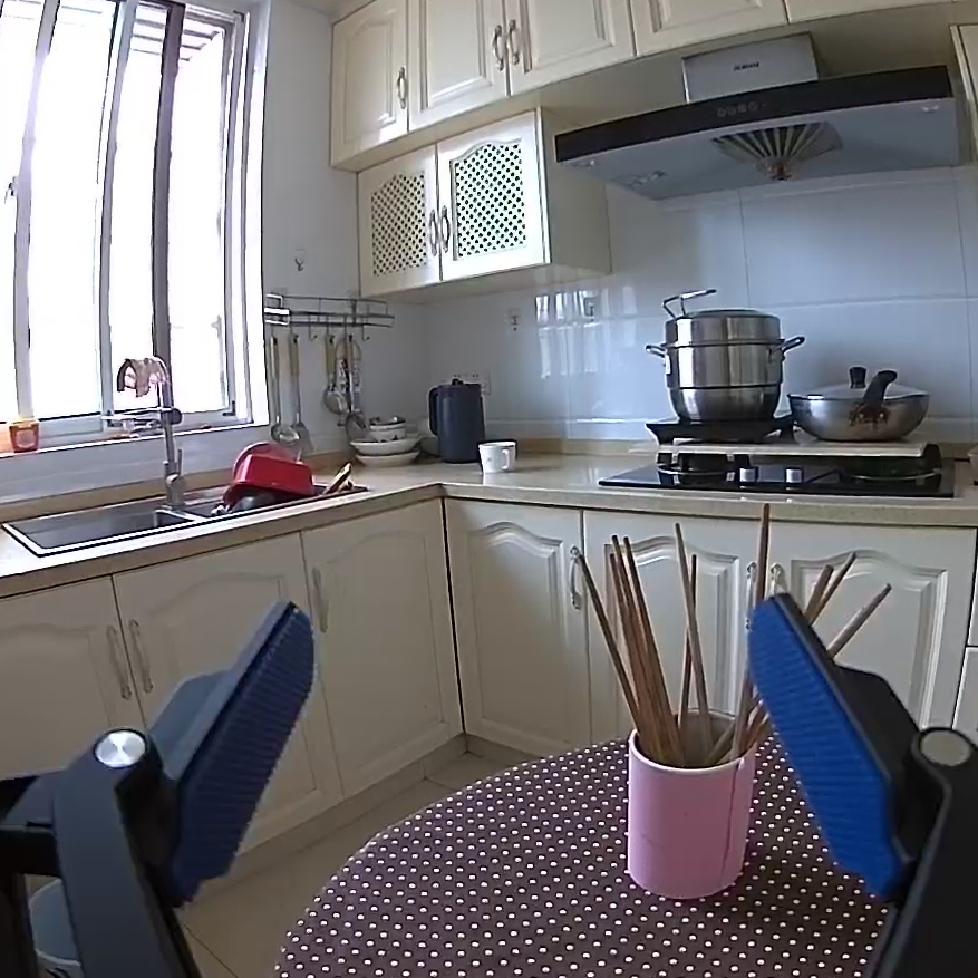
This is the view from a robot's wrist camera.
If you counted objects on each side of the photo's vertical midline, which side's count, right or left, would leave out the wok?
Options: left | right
left
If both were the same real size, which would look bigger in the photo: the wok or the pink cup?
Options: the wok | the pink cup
the pink cup
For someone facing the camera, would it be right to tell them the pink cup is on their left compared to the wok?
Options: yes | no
no
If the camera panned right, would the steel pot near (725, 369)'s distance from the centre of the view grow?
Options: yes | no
no
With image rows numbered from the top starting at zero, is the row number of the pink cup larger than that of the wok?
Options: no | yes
yes
